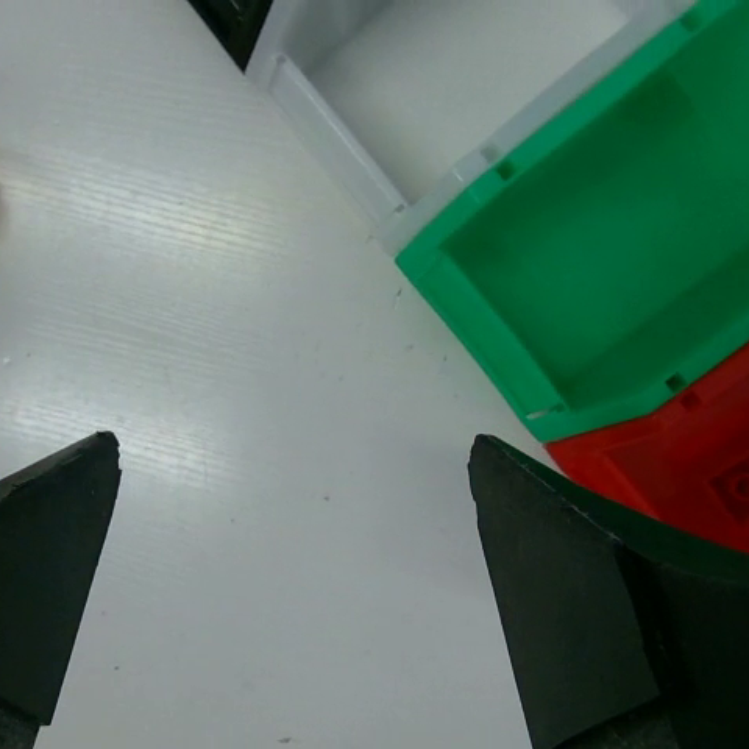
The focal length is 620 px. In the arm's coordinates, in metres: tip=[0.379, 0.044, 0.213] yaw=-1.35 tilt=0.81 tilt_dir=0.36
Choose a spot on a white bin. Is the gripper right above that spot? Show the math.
White bin: at (457, 63)
Where the gripper would land: (358, 378)
Error right in the image ≈ 0.052 m
Error up in the image ≈ 0.169 m
Image right, in the arm's axes = (cos(yaw), sin(yaw)) = (cos(-1.35), sin(-1.35)) = (0.219, -0.976)
Image up, in the arm's axes = (-sin(yaw), cos(yaw)) = (0.976, 0.219)
Move = error right · image right + error up · image up = 0.052 · (0.219, -0.976) + 0.169 · (0.976, 0.219) = (0.176, -0.014) m
Target = tip + move = (0.379, 0.044) + (0.176, -0.014) = (0.555, 0.030) m
Distance to move = √(0.176² + (-0.014)²) = 0.177 m
Lined up (within 0.02 m)? 0.177 ≥ 0.02, so no
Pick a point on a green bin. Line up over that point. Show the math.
Green bin: at (598, 266)
Where the gripper would land: (358, 378)
Error right in the image ≈ 0.127 m
Error up in the image ≈ 0.062 m
Image right, in the arm's axes = (cos(yaw), sin(yaw)) = (cos(-1.35), sin(-1.35)) = (0.219, -0.976)
Image up, in the arm's axes = (-sin(yaw), cos(yaw)) = (0.976, 0.219)
Move = error right · image right + error up · image up = 0.127 · (0.219, -0.976) + 0.062 · (0.976, 0.219) = (0.088, -0.110) m
Target = tip + move = (0.379, 0.044) + (0.088, -0.110) = (0.467, -0.066) m
Distance to move = √(0.088² + (-0.110)²) = 0.141 m
Lined up before the move (within 0.02 m)? 0.141 ≥ 0.02, so no
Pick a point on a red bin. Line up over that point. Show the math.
Red bin: at (723, 453)
Where the gripper would land: (358, 378)
Error right in the image ≈ 0.189 m
Error up in the image ≈ -0.035 m
Image right, in the arm's axes = (cos(yaw), sin(yaw)) = (cos(-1.35), sin(-1.35)) = (0.219, -0.976)
Image up, in the arm's axes = (-sin(yaw), cos(yaw)) = (0.976, 0.219)
Move = error right · image right + error up · image up = 0.189 · (0.219, -0.976) + (-0.035) · (0.976, 0.219) = (0.007, -0.192) m
Target = tip + move = (0.379, 0.044) + (0.007, -0.192) = (0.386, -0.148) m
Distance to move = √(0.007² + (-0.192)²) = 0.192 m
Lined up before the move (within 0.02 m)? 0.192 ≥ 0.02, so no
